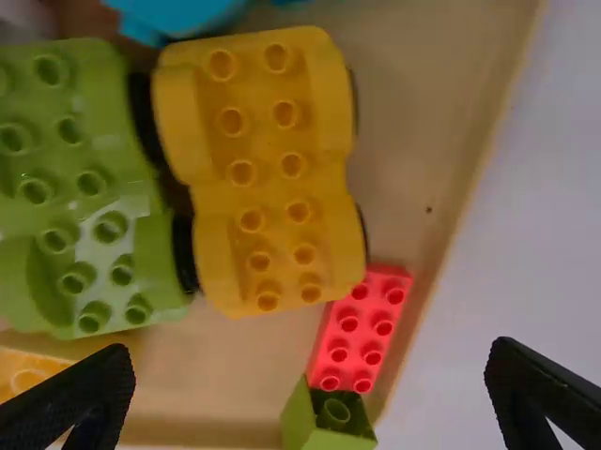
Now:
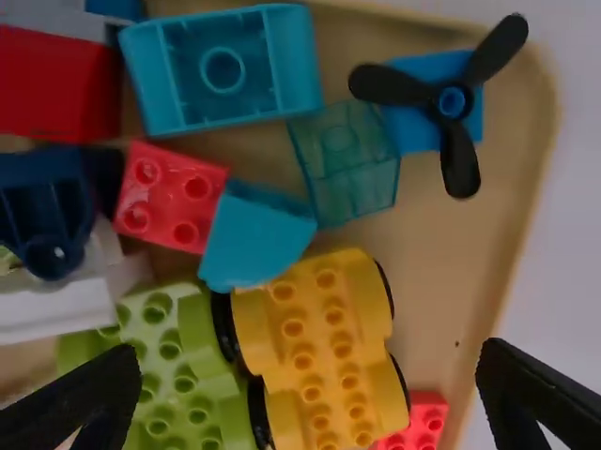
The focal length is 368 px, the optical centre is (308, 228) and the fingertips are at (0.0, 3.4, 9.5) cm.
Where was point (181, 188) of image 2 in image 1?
out of view
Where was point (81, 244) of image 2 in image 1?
out of view
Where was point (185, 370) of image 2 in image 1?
[92, 162]
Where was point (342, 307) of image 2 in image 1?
[295, 104]
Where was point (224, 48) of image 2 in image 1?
out of view
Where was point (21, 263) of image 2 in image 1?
out of view
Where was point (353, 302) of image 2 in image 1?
[310, 100]
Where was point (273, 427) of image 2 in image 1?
[202, 262]
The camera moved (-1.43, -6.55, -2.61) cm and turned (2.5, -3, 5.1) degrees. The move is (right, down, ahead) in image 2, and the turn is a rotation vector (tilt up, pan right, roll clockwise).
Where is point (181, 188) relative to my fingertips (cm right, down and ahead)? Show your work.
Match in image 1: out of view, so can't triangulate
Depth by eye ~ 12.5 cm
Right of the camera = (x - centre x) * depth / focal length = (181 - 308) * 12.5 / 368 = -4.3 cm
Down from the camera = (y - centre y) * depth / focal length = (188 - 228) * 12.5 / 368 = -1.4 cm
From the fingertips = (right, down, depth) - fingertips = (-4.3, -1.4, 12.5) - (0.0, 3.4, 9.5) = (-4.3, -4.8, 3.0) cm
If I closed now, would that point be between the fingertips? no
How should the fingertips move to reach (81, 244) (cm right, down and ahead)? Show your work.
Match in image 1: out of view, so can't triangulate
Depth by eye ~ 11.5 cm
Right of the camera = (x - centre x) * depth / focal length = (81 - 308) * 11.5 / 368 = -7.1 cm
Down from the camera = (y - centre y) * depth / focal length = (244 - 228) * 11.5 / 368 = 0.5 cm
From the fingertips = (right, down, depth) - fingertips = (-7.1, 0.5, 11.5) - (0.0, 3.4, 9.5) = (-7.1, -2.9, 2.0) cm
If I closed now, would that point be between the fingertips? no
